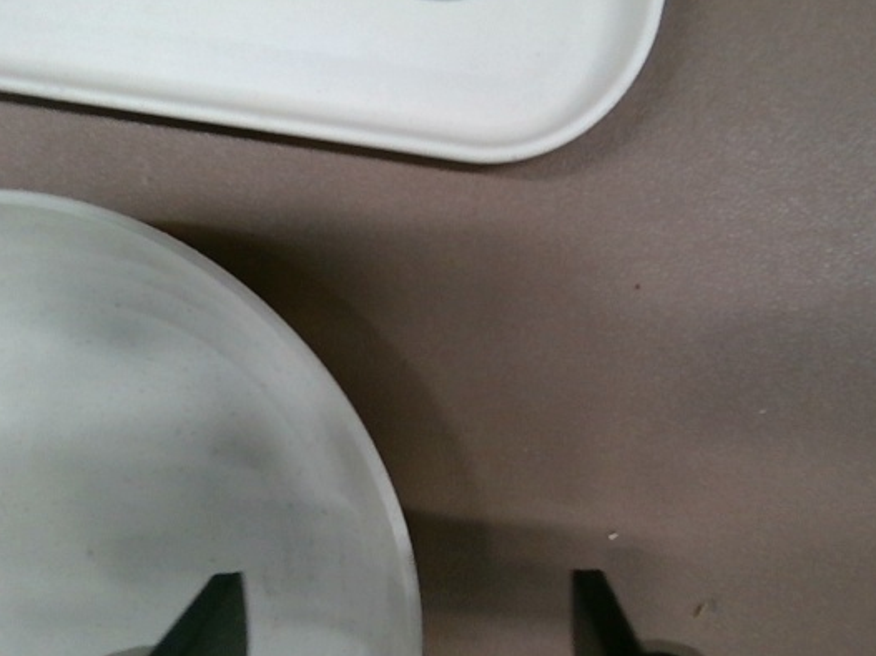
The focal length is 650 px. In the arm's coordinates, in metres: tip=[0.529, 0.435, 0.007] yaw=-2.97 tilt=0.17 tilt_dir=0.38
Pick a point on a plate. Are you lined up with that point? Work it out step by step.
Plate: pixel (132, 435)
Spot straight below the gripper: (409, 590)
Gap right in the image: about -0.079 m
Gap up in the image: about 0.037 m
Image right, in the arm's axes = (cos(yaw), sin(yaw)) = (cos(-2.97), sin(-2.97)) = (-0.985, -0.171)
Image up, in the arm's axes = (-sin(yaw), cos(yaw)) = (0.171, -0.985)
Move = gap right * image right + gap up * image up = -0.079 * (-0.985, -0.171) + 0.037 * (0.171, -0.985) = (0.084, -0.023) m
New position = tip + move = (0.529, 0.435) + (0.084, -0.023) = (0.613, 0.412) m
Length of the move = sqrt(0.084^2 + (-0.023)^2) = 0.087 m
Lined up (within 0.02 m)? 0.087 >= 0.02, so no
